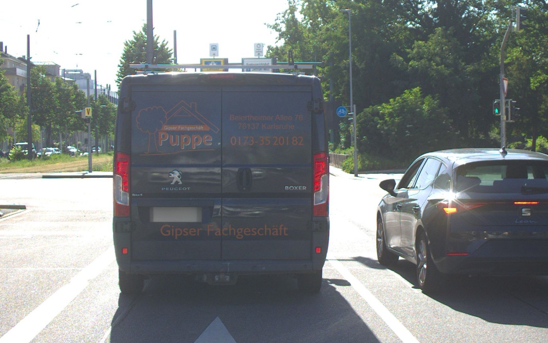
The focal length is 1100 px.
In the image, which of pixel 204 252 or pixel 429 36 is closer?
pixel 204 252

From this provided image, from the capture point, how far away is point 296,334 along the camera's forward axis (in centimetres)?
889

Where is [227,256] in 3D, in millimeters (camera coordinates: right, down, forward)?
(-428, 783, 10223)

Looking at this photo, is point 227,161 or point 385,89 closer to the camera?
point 227,161

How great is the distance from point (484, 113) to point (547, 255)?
193ft

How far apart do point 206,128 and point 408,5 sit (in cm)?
6497

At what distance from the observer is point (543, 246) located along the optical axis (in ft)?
34.1

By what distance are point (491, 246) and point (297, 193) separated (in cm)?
190

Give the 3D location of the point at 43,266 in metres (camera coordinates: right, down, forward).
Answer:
(-2.84, 1.16, 13.58)

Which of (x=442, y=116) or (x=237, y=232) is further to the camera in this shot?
(x=442, y=116)

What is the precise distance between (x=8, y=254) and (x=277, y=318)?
260 inches

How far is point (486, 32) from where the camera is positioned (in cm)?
6960

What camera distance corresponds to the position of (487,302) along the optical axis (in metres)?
10.5

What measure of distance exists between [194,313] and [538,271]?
129 inches

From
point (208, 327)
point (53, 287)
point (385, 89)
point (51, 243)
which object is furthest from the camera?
point (385, 89)

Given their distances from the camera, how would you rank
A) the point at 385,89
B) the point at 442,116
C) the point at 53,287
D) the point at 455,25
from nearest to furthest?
the point at 53,287, the point at 442,116, the point at 385,89, the point at 455,25

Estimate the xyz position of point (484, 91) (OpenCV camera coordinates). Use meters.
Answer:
(11.64, -4.38, 61.22)

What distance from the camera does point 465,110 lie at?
226 ft

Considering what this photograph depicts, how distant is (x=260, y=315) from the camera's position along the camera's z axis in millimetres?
9762

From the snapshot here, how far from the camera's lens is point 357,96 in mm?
66252

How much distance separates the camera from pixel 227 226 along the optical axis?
33.4ft

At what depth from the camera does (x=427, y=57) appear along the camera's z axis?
61169 mm

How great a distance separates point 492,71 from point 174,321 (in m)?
62.0
